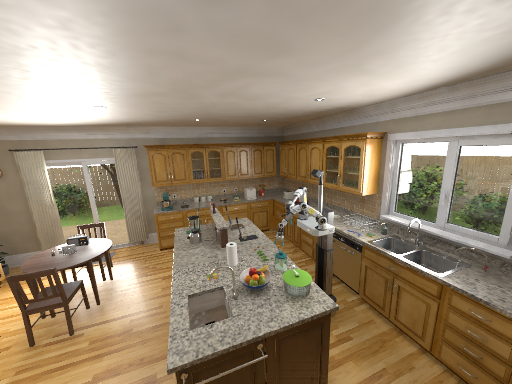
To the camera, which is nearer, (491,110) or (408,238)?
(491,110)

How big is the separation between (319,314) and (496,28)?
1989mm

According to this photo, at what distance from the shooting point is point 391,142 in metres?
2.755

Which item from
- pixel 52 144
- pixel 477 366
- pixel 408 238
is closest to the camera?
pixel 477 366

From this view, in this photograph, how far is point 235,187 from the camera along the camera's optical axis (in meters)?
5.382

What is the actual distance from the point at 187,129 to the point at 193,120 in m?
1.040

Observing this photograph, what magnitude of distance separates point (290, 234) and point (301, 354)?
2986 millimetres

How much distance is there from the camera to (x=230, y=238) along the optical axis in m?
2.858

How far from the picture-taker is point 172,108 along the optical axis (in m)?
2.639

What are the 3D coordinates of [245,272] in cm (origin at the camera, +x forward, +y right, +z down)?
(193.2, -10.1, 77.6)

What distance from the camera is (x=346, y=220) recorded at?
11.096ft

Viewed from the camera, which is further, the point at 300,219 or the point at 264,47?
the point at 300,219

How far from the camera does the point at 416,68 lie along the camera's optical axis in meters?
1.550

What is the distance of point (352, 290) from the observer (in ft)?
9.966

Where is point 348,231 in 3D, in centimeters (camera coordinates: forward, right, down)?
(294.5, 135.9, 58.0)

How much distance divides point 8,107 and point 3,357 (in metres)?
2.785

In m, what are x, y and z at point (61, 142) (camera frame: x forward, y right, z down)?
(3.967, -3.849, -0.980)

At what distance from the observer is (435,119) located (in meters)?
2.278

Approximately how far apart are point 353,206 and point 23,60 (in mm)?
3999

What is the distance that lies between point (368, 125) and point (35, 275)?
4.662 m

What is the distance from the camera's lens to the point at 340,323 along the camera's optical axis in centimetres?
248.0

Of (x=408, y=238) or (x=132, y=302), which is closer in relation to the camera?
(x=408, y=238)

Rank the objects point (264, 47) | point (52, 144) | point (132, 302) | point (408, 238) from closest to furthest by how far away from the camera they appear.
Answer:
point (264, 47), point (408, 238), point (132, 302), point (52, 144)
